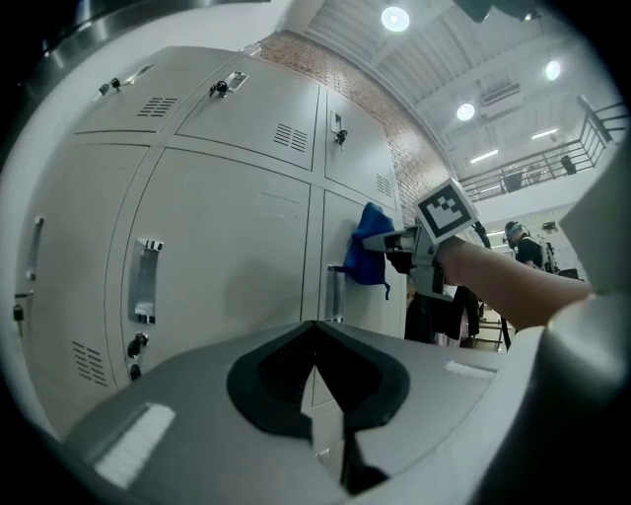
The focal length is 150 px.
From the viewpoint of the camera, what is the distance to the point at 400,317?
35.2cm

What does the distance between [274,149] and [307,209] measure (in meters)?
0.132

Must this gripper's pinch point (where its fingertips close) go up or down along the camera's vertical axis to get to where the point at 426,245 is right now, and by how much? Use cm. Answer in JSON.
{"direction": "up", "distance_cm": 6.1}

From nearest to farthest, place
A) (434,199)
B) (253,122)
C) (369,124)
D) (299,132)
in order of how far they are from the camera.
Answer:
(434,199), (253,122), (299,132), (369,124)

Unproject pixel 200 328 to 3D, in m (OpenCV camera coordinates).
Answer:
(-0.149, 0.102, 0.151)

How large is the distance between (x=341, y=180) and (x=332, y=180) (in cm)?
2.6

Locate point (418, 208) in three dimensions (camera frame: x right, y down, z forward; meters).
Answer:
(0.136, -0.056, 0.171)

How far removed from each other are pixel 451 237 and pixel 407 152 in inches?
114.14

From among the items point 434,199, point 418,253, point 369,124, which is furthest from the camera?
point 369,124

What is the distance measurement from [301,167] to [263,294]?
236mm

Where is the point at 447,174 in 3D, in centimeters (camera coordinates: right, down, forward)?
(406.1, -238.1, 341.6)

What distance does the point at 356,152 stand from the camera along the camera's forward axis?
362mm

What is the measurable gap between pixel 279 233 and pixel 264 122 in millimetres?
236

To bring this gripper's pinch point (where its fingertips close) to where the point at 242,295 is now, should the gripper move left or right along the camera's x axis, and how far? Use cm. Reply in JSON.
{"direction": "left", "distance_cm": 10.8}

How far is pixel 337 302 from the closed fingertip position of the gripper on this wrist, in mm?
158

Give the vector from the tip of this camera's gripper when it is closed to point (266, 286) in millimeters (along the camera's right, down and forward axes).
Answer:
(-79, -2, 94)

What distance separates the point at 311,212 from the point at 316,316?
0.179 metres

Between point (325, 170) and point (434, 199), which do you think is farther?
point (325, 170)

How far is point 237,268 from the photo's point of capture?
0.188 m

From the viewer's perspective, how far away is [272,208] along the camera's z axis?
8.87 inches

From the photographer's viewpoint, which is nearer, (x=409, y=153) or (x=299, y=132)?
(x=299, y=132)

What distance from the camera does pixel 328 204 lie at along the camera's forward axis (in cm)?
28.2

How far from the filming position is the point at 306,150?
0.905ft

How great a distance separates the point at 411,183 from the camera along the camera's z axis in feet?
6.081

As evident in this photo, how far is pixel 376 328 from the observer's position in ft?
0.986

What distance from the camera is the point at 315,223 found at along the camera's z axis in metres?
0.262

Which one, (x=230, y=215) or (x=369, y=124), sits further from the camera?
(x=369, y=124)
